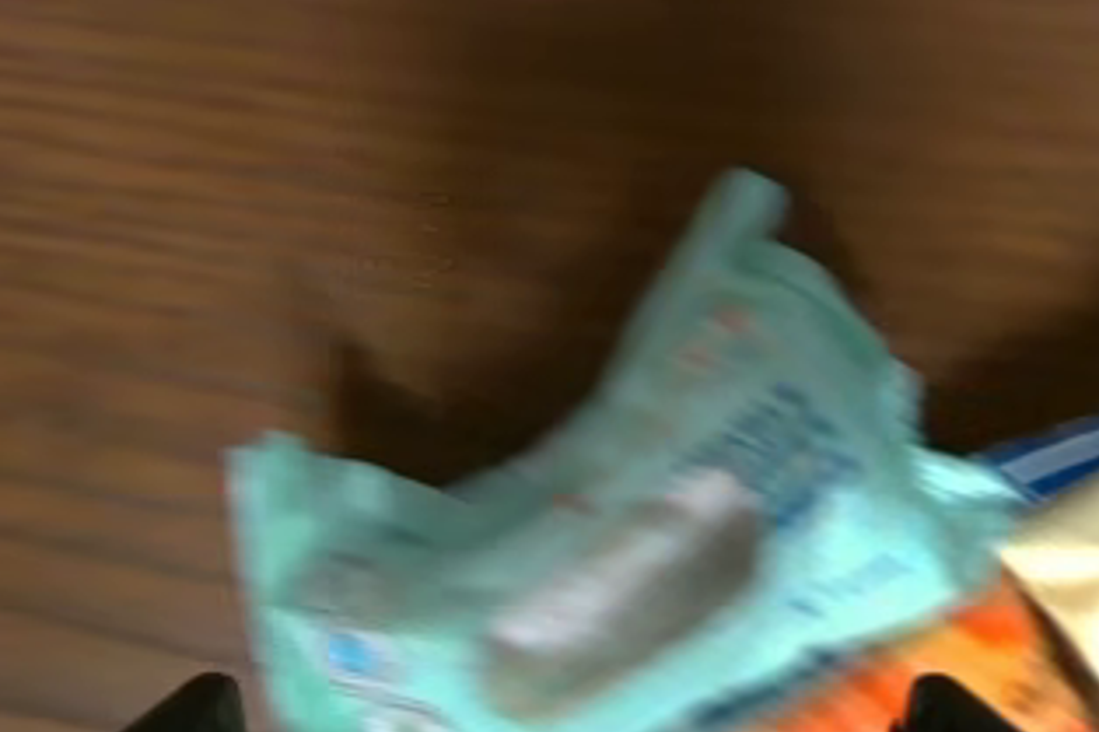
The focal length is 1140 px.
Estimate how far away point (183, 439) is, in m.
0.200
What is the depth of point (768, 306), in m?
0.168
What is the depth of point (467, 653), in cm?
16.2
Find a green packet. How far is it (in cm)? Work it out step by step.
Pixel: (502, 618)
Opposite edges: (277, 711), (894, 357)
Apparent span = √((894 − 277)² + (711 − 357)²) = 711 px
Real span ≈ 10.5 cm
Distance = focal length × real span / apparent span = 1140 × 10.5 / 711 = 16.8 cm
